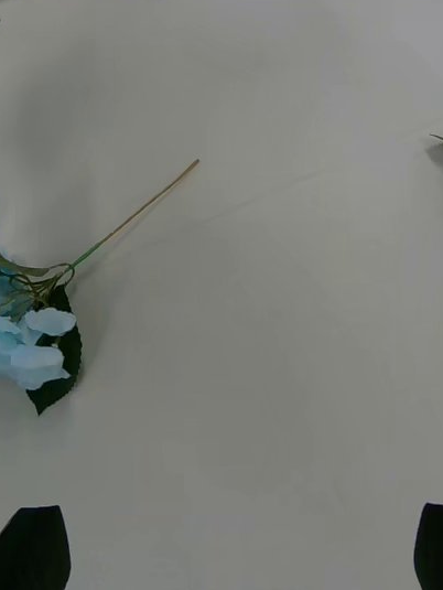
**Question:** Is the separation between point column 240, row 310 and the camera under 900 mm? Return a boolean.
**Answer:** true

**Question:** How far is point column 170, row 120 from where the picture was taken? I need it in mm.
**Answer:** approx. 474 mm

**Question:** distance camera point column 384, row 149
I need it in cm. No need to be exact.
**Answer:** approx. 40 cm

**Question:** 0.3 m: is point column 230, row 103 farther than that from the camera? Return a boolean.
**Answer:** true

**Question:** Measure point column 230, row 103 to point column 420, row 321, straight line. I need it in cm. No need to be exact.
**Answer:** approx. 30 cm

